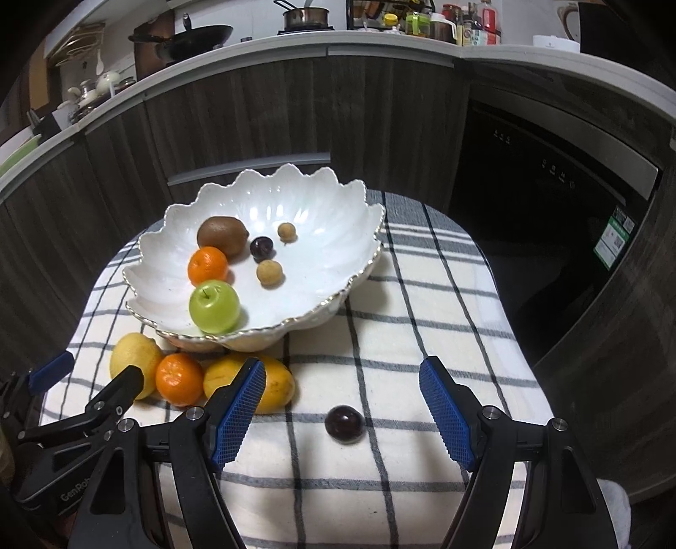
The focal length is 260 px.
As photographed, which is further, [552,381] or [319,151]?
[319,151]

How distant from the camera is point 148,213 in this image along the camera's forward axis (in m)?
0.795

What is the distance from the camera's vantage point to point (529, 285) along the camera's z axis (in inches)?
17.57

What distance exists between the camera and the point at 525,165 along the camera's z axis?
38.5 centimetres

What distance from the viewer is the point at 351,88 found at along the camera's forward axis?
0.558 m

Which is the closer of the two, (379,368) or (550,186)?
(379,368)

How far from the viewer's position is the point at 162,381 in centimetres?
16.6

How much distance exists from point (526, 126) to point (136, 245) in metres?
0.775

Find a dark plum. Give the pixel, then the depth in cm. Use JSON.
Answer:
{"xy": [344, 423], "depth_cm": 16.0}

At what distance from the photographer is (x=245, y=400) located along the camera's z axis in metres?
0.090

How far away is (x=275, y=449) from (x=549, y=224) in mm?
529

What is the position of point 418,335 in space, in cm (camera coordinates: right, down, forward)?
(7.1, 4.1, 23.2)

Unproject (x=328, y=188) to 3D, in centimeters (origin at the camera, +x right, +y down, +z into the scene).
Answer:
(-1.7, -13.2, 31.9)

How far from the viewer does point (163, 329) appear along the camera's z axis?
0.176 m

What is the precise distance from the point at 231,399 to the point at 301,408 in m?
0.119

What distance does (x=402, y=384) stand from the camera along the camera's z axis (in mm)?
200

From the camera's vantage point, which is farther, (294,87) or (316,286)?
(294,87)

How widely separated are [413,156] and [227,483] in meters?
0.864
